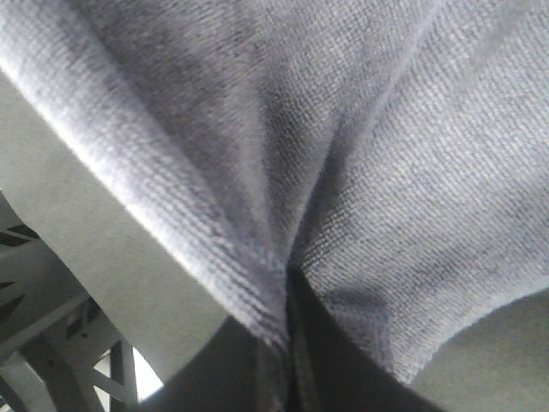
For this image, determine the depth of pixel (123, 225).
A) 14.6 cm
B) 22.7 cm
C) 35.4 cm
B) 22.7 cm
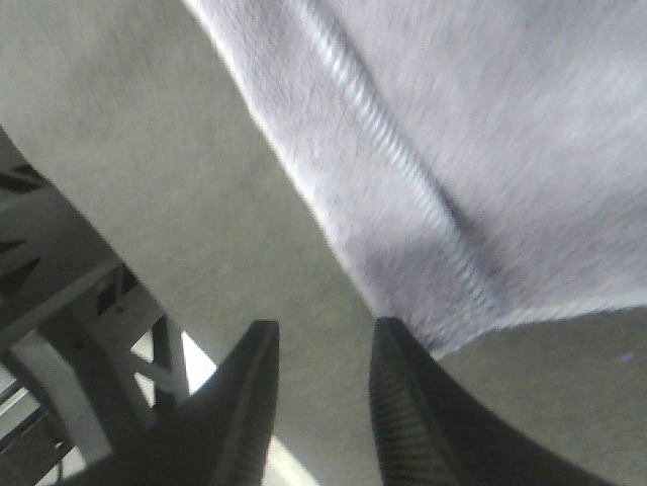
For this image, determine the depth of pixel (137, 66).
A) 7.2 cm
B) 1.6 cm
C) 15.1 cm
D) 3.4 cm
C) 15.1 cm
